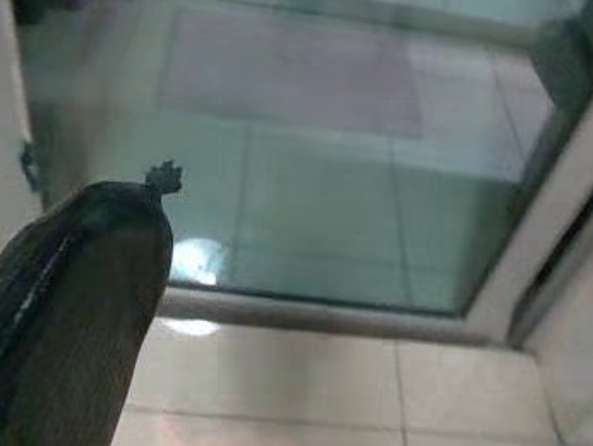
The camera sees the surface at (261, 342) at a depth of 94.5cm.
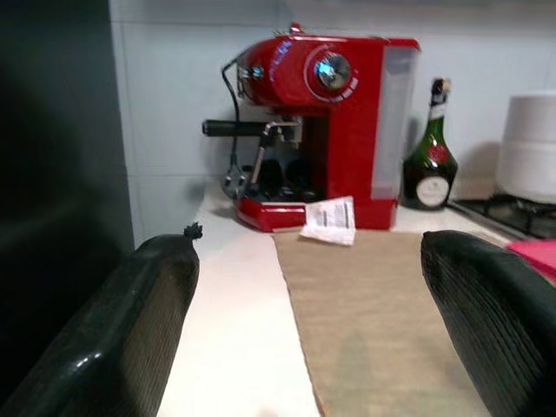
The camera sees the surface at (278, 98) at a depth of 48.2cm.
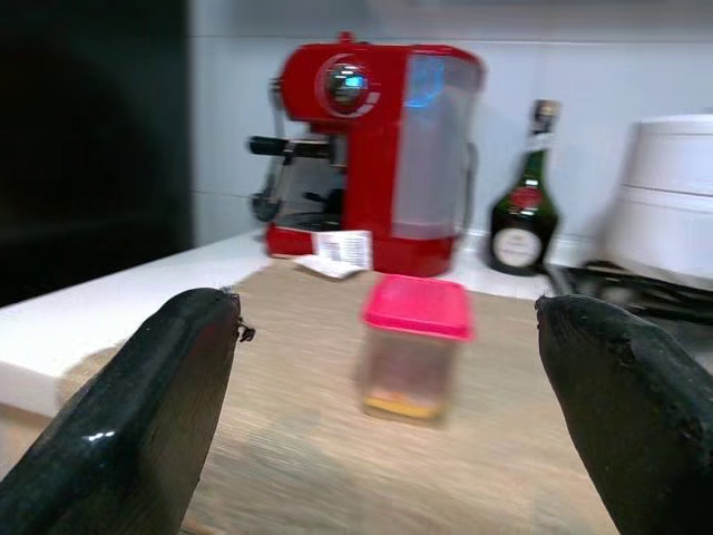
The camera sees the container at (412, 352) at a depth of 25.9cm.
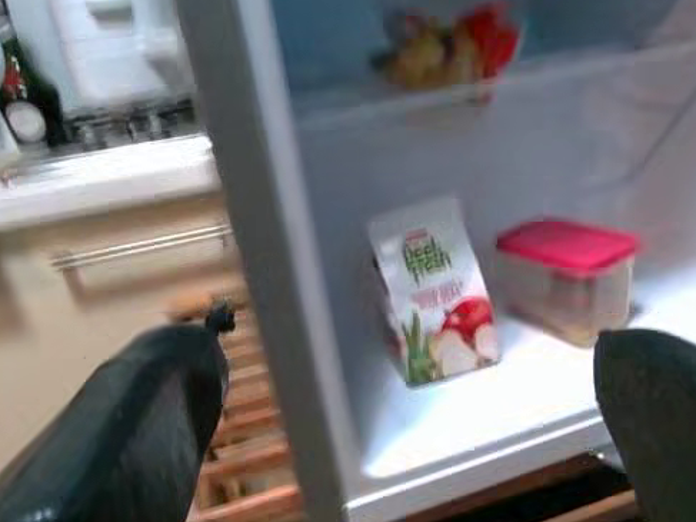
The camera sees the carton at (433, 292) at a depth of 40.1cm.
